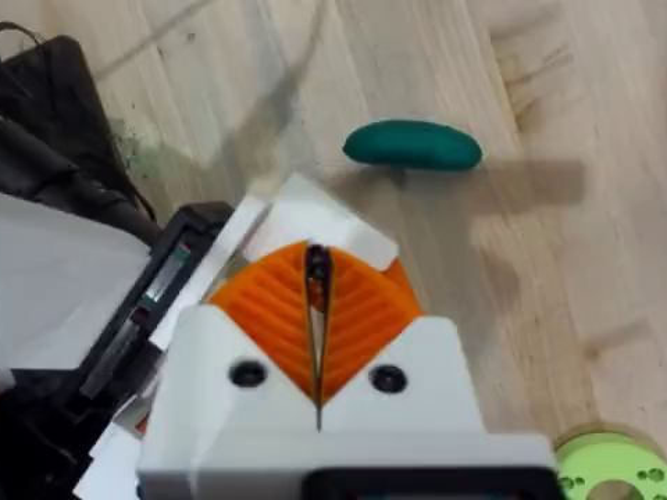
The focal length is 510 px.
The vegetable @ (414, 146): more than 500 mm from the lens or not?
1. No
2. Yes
1.
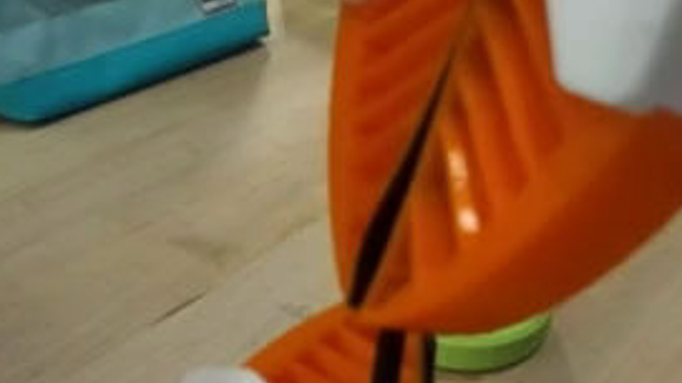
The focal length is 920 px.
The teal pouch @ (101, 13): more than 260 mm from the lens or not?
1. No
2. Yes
2.
